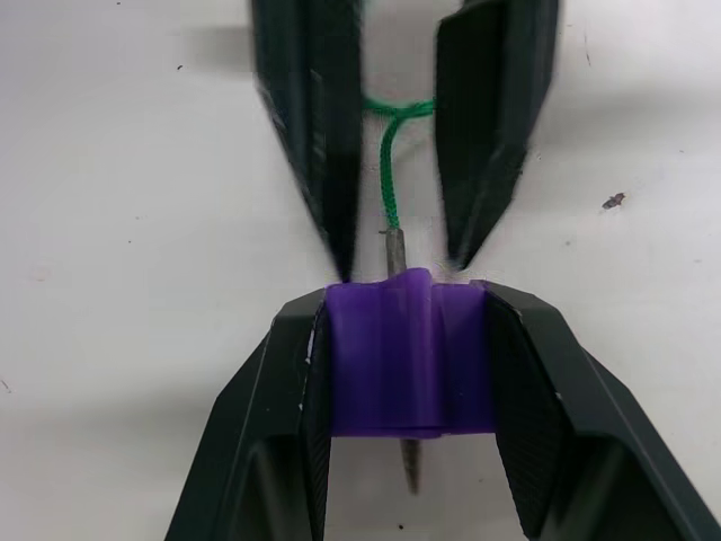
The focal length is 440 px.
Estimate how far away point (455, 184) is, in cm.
8.8
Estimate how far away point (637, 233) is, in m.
0.114
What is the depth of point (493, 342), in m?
0.081
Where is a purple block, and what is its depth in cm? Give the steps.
Pixel: (408, 354)
Endpoints: (405, 271), (414, 439)
Size in the image = √((414 - 405)² + (439 - 271)²) = 168 px
Actual size ≈ 3.1 cm
Depth = focal length · actual size / size in the image = 440 · 3.1 / 168 = 8.1 cm
